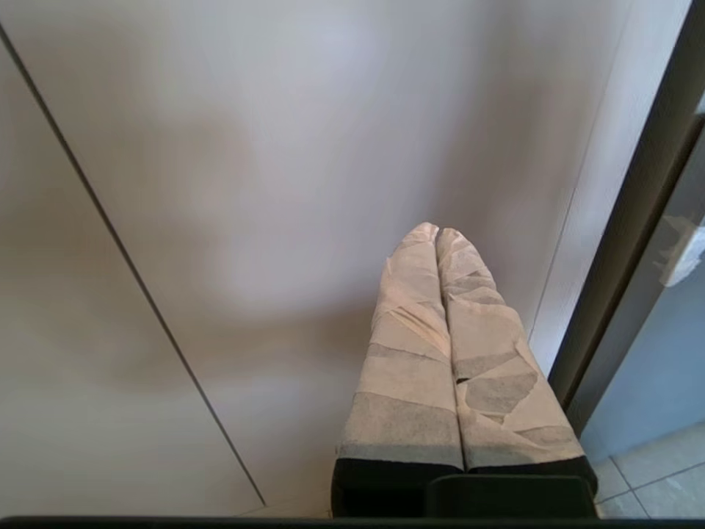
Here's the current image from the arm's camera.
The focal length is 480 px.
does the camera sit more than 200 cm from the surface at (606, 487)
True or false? False
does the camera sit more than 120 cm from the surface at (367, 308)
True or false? False
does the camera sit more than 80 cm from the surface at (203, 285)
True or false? False
